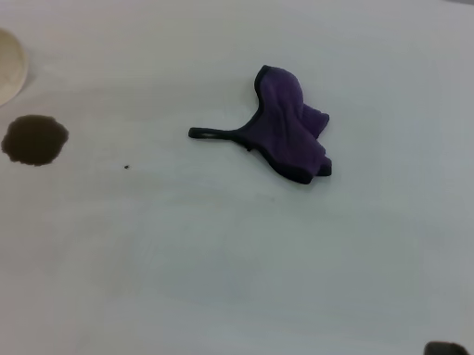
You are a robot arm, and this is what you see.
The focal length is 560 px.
**Estimate depth: the stain near [34, 138]. Reply in plain English.**
23.2 inches, roughly.

**How wide do my fingers need to spread to hold the stain near [34, 138]? Reply in plain English.**
Close to 2.4 inches.

**How far does the rag near [289, 136] sit from the stain near [34, 138]? Reply in plain English.**
Straight line: 10.4 inches.

